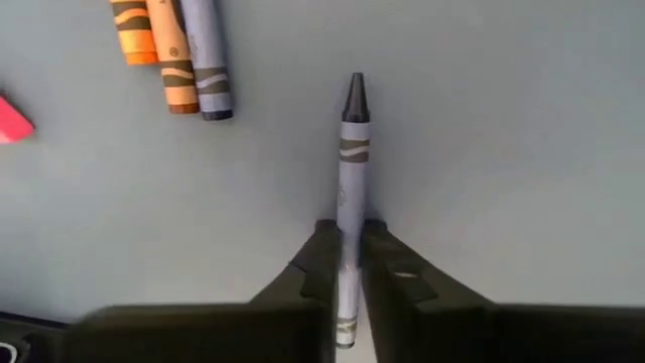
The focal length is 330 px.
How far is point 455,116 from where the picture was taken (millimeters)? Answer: Its depth is about 83 mm.
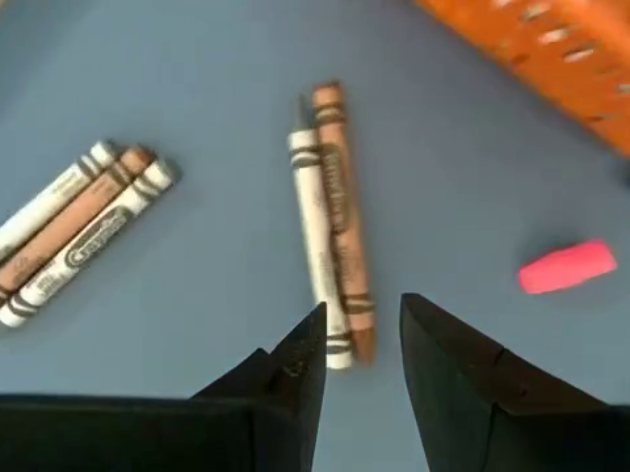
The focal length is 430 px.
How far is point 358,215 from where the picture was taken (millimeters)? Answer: Its depth is about 139 mm.
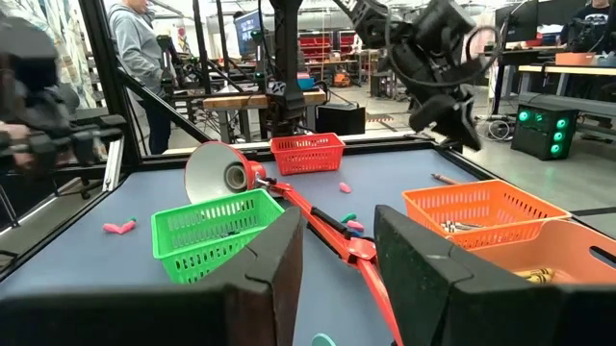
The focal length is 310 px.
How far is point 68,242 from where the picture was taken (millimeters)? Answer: Its depth is about 452 mm.
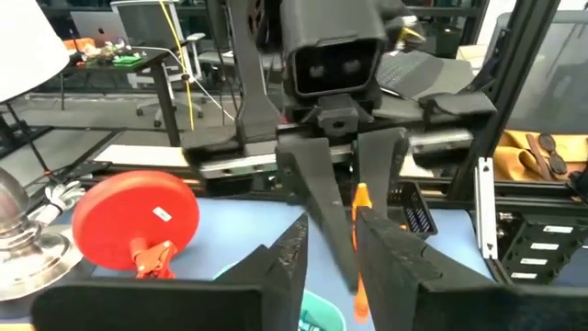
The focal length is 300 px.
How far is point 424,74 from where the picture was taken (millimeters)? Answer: Its depth is about 945 mm.
